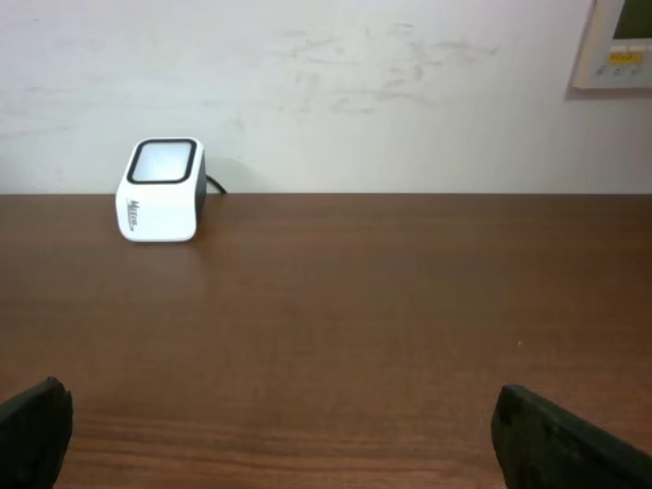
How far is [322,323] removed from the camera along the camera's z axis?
0.380m

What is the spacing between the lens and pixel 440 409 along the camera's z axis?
307mm

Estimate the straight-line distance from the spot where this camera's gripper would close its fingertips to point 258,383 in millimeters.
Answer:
237

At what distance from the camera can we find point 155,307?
0.389 m

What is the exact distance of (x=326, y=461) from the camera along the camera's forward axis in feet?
0.879

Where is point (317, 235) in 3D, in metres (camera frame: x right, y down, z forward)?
(-0.012, -0.010, 0.519)

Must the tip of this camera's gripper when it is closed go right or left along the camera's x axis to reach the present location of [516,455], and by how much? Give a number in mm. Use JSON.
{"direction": "right", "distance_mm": 47}

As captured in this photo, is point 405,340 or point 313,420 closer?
point 313,420

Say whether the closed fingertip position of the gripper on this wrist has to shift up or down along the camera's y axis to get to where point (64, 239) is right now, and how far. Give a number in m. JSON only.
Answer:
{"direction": "up", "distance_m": 0.040}

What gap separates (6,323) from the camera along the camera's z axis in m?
0.360

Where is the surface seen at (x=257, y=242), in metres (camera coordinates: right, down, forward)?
(-0.080, -0.002, 0.502)

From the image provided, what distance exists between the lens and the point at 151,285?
16.47 inches

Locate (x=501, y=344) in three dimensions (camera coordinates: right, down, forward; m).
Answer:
(0.139, 0.080, 0.369)

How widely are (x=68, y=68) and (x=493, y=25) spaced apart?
1.726 feet

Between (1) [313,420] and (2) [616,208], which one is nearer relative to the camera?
(1) [313,420]

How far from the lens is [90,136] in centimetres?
57.5

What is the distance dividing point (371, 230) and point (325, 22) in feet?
0.830

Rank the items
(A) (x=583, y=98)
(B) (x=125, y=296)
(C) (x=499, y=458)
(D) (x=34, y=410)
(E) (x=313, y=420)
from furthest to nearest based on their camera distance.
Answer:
(A) (x=583, y=98)
(B) (x=125, y=296)
(E) (x=313, y=420)
(C) (x=499, y=458)
(D) (x=34, y=410)

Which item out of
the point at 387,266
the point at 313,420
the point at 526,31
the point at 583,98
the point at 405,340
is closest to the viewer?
the point at 313,420

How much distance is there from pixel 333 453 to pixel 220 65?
0.463m

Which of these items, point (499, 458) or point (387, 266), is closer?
point (499, 458)

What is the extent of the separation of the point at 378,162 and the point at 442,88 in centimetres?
12.0

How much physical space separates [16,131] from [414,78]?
54.0cm

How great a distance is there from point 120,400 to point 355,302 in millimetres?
212

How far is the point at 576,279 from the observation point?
0.456 m

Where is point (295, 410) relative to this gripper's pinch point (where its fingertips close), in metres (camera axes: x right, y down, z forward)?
(-0.011, 0.079, 0.205)

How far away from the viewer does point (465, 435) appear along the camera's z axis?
291mm
